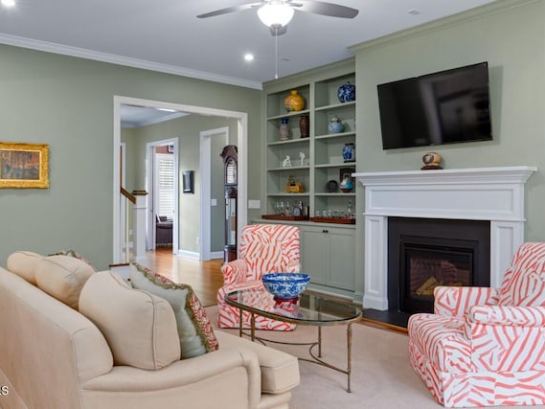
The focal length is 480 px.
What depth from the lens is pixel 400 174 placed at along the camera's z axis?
452 cm

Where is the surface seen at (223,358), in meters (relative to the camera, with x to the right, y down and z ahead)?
(-0.19, 0.60, 1.88)

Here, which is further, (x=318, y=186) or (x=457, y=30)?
(x=318, y=186)

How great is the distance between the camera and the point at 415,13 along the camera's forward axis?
4116 millimetres

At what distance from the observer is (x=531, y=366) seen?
265cm

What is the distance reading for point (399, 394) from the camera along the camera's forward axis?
286 centimetres

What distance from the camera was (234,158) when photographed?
796cm

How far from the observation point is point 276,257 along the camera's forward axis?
455 centimetres

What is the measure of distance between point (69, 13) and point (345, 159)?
319cm

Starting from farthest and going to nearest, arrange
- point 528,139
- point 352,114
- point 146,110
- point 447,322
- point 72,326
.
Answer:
point 146,110, point 352,114, point 528,139, point 447,322, point 72,326

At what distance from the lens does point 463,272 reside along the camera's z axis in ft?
14.1

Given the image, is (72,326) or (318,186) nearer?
(72,326)

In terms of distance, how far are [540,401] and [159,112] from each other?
773 cm

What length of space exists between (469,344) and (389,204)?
7.43 feet

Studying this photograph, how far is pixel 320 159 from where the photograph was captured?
237 inches

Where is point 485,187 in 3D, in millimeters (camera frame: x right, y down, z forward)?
(1776, -144, 3979)

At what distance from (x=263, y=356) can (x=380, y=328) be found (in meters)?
2.47

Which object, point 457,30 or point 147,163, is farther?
point 147,163

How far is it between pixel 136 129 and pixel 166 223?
213cm

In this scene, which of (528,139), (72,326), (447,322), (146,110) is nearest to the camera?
(72,326)

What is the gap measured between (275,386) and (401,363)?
1691 mm

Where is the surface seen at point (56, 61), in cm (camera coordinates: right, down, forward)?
(-224, -148, 504)

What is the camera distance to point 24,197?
4.86 m
